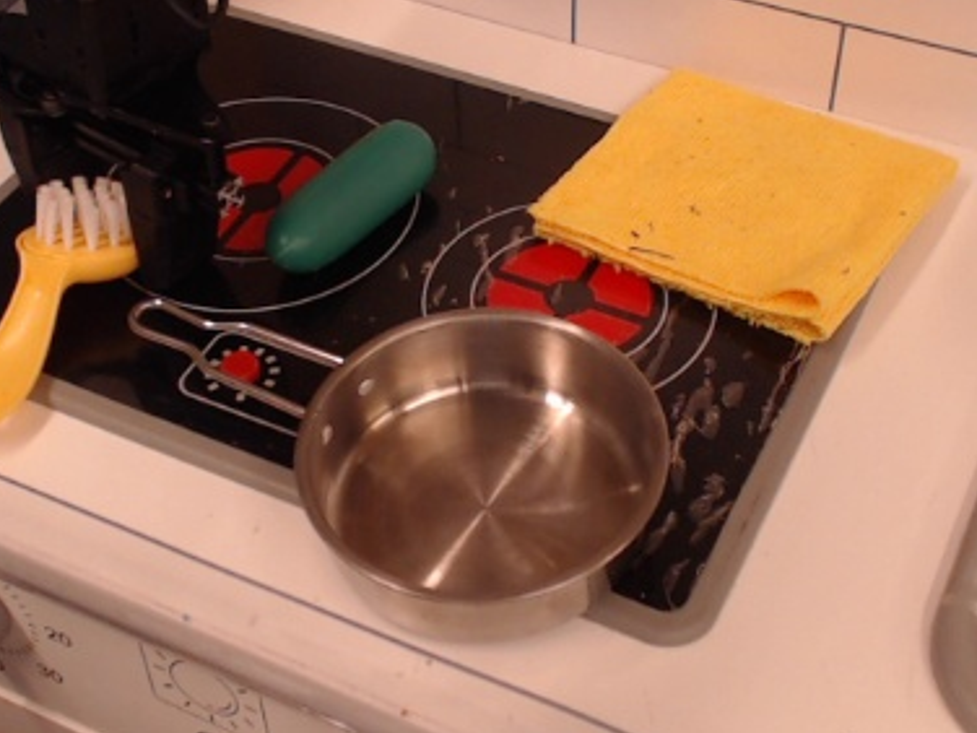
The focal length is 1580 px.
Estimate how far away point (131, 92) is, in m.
0.463
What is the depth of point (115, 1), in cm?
44.5
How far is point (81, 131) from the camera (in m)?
0.484
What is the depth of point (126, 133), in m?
0.478
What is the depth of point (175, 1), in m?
0.465
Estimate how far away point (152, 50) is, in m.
0.465
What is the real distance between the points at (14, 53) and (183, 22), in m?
0.053
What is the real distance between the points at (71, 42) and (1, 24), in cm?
5.2
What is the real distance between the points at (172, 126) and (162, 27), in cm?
3.4
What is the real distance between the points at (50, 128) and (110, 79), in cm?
4.9
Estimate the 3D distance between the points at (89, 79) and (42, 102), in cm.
4.3
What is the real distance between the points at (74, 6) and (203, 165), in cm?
5.6
